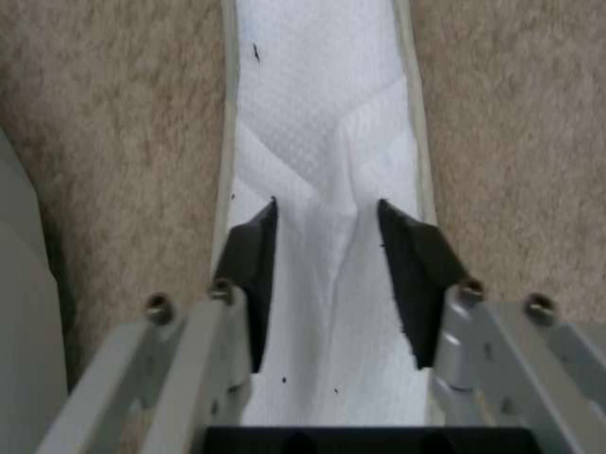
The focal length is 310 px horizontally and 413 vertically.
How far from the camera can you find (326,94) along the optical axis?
0.489ft

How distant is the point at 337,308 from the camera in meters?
0.14

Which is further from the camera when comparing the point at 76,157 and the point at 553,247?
the point at 76,157

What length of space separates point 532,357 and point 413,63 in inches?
4.64

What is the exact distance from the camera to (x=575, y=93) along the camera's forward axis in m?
0.15

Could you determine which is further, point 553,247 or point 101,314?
point 101,314

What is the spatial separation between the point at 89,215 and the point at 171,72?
0.275ft

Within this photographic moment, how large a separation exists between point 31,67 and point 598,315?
13.25 inches

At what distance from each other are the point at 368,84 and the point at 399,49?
2.0 centimetres

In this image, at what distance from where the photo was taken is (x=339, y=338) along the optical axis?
0.14 meters

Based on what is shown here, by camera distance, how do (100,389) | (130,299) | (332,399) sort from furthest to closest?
1. (130,299)
2. (332,399)
3. (100,389)

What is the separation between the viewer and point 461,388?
0.270 feet

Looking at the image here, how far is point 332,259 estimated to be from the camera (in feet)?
0.45

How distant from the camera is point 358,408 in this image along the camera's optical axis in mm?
141

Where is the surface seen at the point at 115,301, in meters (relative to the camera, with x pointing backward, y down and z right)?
(-0.183, 0.033, -0.113)

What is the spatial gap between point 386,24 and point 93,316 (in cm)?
20.7

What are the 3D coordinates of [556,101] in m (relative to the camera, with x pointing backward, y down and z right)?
(-0.149, -0.048, 0.127)

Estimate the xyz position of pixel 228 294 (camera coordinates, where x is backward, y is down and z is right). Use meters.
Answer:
(-0.082, 0.013, -0.020)

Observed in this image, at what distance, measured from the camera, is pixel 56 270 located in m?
0.19

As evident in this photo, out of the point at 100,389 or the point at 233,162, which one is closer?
the point at 100,389

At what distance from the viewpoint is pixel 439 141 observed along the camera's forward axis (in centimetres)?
15.7

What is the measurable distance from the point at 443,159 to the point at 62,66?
0.753 feet

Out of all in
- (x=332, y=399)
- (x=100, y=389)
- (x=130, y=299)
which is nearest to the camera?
(x=100, y=389)
